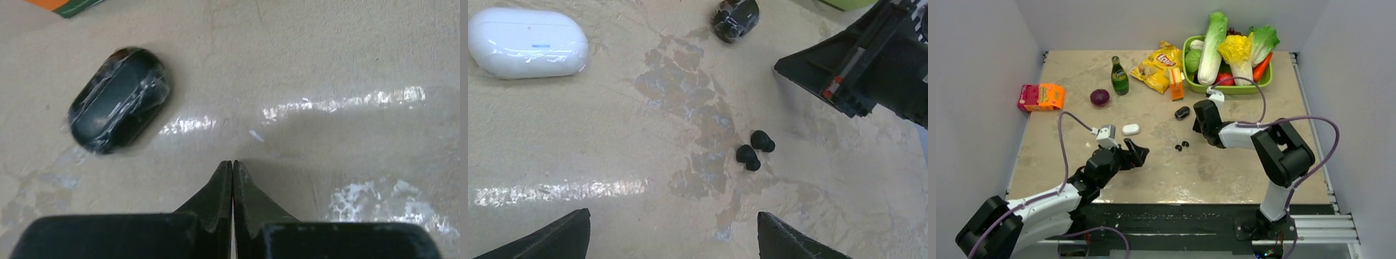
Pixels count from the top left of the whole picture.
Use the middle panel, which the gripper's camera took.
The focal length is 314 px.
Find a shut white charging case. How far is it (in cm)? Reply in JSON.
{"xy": [526, 42], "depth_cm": 17.5}
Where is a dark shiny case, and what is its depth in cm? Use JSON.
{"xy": [737, 15], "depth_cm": 29.8}
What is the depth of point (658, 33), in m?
0.267
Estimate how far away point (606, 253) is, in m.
0.199
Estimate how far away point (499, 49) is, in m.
0.167
